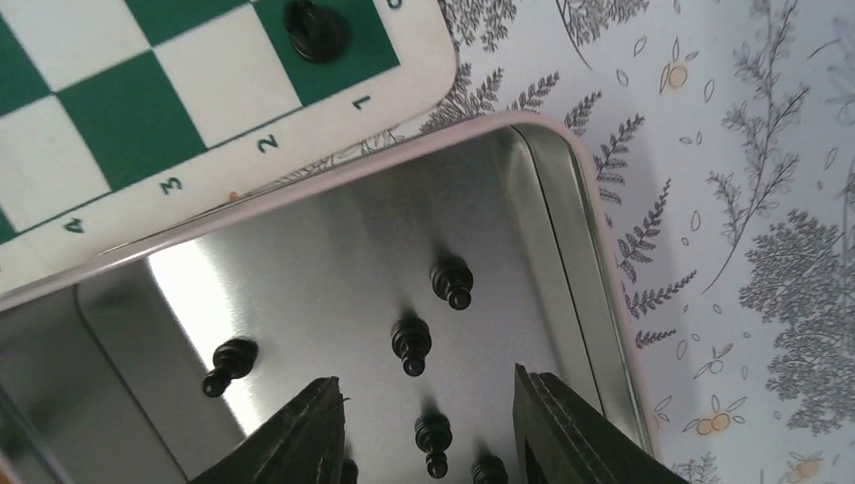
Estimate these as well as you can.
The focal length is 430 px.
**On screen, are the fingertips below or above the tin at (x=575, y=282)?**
The fingertips appear below the tin at (x=575, y=282) in the 2D image.

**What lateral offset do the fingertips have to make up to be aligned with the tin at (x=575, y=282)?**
My estimate is 2.1 in right.

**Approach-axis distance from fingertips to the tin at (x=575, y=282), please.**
Around 3.1 in to go.

